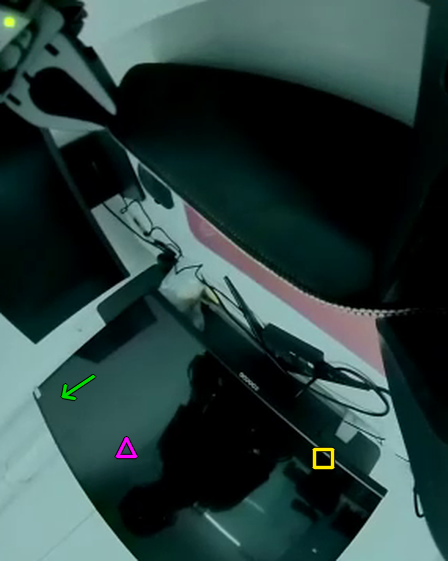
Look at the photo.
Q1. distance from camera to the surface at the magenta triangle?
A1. About 344 mm.

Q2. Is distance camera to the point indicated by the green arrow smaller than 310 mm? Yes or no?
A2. No.

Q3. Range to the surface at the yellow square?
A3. About 293 mm.

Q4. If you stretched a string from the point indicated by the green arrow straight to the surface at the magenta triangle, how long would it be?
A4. About 179 mm.

